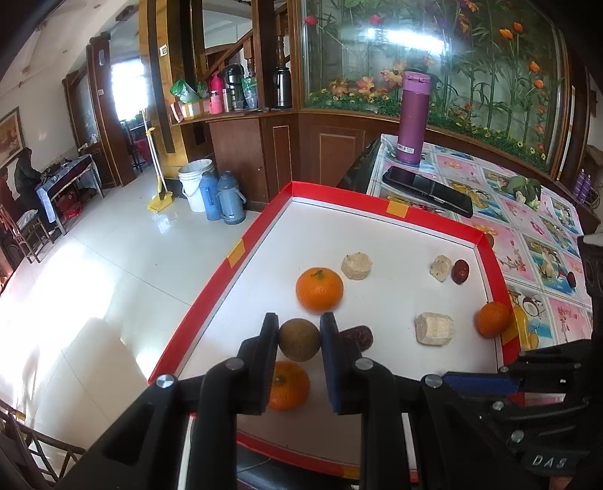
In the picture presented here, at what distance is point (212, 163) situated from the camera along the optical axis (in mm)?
1632

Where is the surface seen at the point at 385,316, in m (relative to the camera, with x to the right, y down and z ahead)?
(0.071, 0.046, 0.174)

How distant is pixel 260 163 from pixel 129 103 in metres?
2.919

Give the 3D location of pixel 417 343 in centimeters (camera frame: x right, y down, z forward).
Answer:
(9.3, 6.5, 15.6)

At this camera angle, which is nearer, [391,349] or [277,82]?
[391,349]

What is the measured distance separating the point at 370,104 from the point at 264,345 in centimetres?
145.0

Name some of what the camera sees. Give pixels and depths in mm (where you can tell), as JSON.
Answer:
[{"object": "small orange", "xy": [288, 385], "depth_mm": 114}, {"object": "tablecloth", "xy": [528, 226]}, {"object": "tray", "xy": [234, 260], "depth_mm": 191}, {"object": "big orange", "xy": [319, 289], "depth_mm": 160}, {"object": "pale chunk", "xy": [356, 266], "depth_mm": 196}, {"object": "round brown fruit", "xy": [300, 340], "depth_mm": 108}]

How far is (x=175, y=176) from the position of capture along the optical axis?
187.7 centimetres

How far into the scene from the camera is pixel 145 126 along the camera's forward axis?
147.0cm

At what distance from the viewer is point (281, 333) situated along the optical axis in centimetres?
11.1

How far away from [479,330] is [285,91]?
5.304 feet

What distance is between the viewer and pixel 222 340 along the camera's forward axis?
158mm

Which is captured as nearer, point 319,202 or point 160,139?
point 319,202

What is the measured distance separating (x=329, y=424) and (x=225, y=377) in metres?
0.090

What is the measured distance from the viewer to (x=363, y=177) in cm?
37.6

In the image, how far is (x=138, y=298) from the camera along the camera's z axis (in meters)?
1.159

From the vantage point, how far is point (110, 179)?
249.5 centimetres

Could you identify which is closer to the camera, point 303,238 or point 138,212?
point 303,238
